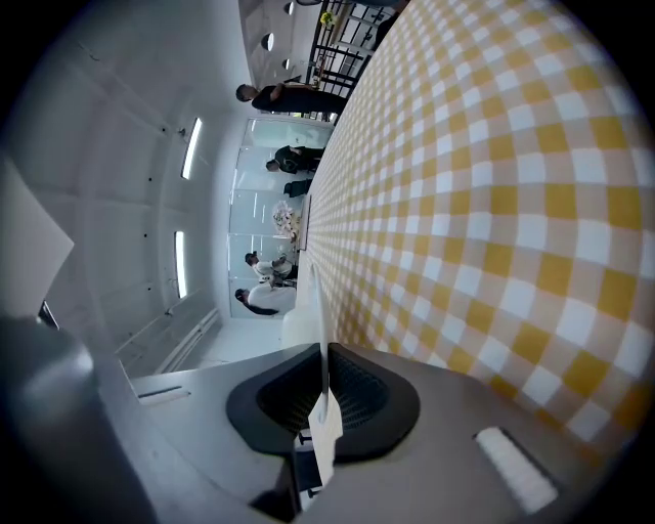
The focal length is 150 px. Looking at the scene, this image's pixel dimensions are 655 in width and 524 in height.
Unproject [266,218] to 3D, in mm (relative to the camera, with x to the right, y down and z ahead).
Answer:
(-1449, -1090, 3424)

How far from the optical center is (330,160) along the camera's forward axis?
1.059ft

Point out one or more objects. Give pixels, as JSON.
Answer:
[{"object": "plate", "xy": [322, 339]}]

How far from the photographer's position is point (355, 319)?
0.488ft

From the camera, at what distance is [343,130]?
0.229 m

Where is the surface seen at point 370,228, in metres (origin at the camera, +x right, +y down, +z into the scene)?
(0.038, -0.032, 0.133)

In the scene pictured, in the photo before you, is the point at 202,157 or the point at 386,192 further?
the point at 202,157

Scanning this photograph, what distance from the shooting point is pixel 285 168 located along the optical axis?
2.899m

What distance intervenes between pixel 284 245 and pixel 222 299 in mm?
2160

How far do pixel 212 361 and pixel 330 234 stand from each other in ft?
11.964

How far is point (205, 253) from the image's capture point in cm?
322.5

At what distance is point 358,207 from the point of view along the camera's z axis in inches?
6.33

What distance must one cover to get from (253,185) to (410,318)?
4.071 meters

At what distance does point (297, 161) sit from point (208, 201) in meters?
2.338

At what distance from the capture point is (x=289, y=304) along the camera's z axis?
2208mm

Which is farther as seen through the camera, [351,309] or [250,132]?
[250,132]

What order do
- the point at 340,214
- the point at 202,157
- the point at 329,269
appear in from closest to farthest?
the point at 340,214
the point at 329,269
the point at 202,157

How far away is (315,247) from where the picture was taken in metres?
0.421
